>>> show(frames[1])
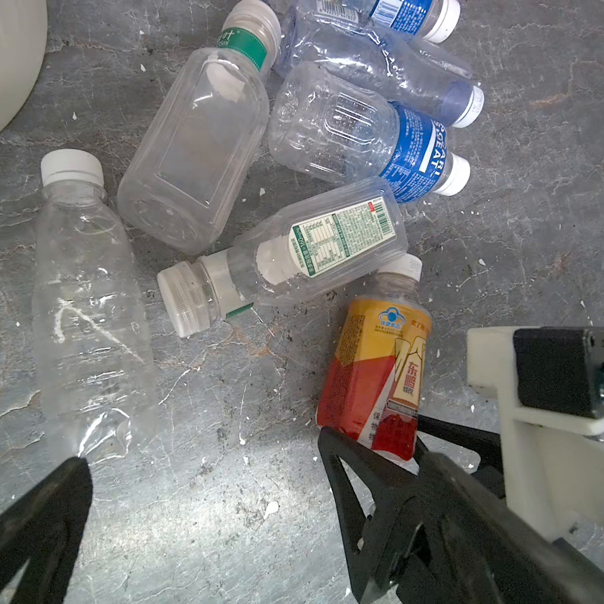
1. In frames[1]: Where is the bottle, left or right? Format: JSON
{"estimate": "left"}
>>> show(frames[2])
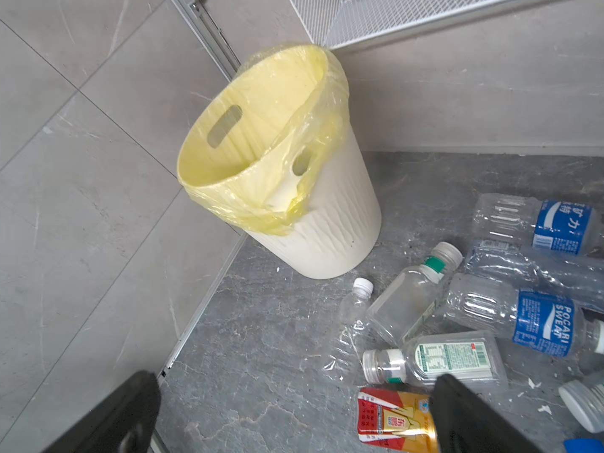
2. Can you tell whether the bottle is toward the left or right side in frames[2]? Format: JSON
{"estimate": "right"}
